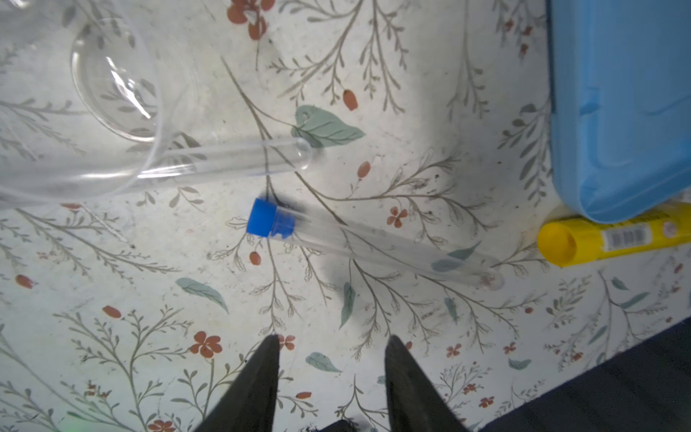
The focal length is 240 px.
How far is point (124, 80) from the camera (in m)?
0.091
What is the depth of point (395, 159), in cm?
12.1
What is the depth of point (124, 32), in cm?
8.6
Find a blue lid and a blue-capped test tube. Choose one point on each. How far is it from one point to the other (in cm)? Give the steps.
Blue lid: at (620, 50), depth ≈ 11.3 cm
Blue-capped test tube: at (274, 222), depth ≈ 11.5 cm
Gap in the image plane ≈ 17.9 cm
Depth gap = 11.5 - 11.3 = 0.2 cm
Total distance = √(gap in the image plane² + depth gap²) = √(17.9² + 0.2²) = 17.9 cm
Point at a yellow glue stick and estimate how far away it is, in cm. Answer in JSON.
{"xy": [577, 240], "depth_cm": 13.6}
